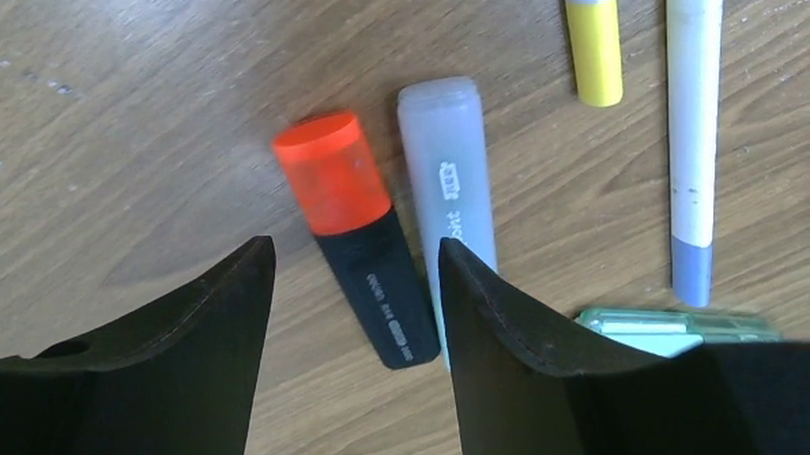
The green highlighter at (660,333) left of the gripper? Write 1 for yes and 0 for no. 0
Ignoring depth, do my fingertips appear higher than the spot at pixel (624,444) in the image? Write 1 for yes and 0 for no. 1
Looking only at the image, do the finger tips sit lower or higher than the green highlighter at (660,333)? higher
